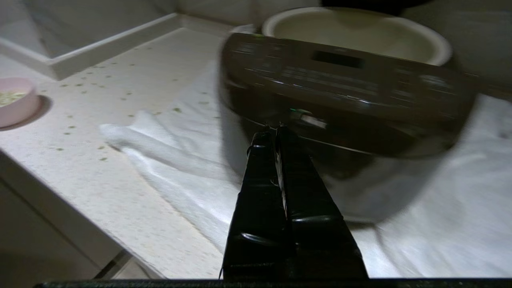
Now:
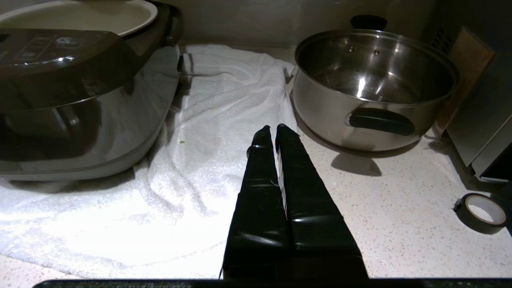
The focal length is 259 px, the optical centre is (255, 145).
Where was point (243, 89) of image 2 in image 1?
[477, 143]
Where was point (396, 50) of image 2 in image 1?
out of view
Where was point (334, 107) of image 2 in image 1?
out of view
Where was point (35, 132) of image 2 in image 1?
[351, 172]
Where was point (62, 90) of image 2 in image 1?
[424, 143]
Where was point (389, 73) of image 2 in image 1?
out of view
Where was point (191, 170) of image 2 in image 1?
[439, 240]
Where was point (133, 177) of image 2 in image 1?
[371, 227]
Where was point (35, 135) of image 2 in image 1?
[346, 175]
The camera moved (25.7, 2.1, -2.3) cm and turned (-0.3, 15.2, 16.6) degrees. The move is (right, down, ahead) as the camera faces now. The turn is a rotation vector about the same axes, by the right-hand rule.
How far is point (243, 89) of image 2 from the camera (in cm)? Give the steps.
In image 1: (477, 143)
Lens distortion: small
Corrected for the turn = (477, 143) rotated by (0.3, -15.2, -16.6) degrees = (371, 98)
Disparity in x = 371 - 243 = 128 px
Pixels from centre = 371 - 255 = 116 px
Depth = (focal length × move right - pixels from centre × move ahead) / disparity = (259 × 25.7 - 116 × (-2.3)) / 128 = (6656.3 - (-266.8)) / 128 = 6923.1 / 128 = 54.1 cm
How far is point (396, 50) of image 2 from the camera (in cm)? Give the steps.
In image 1: out of view, so can't triangulate
Depth by eye ≈ 48.7 cm
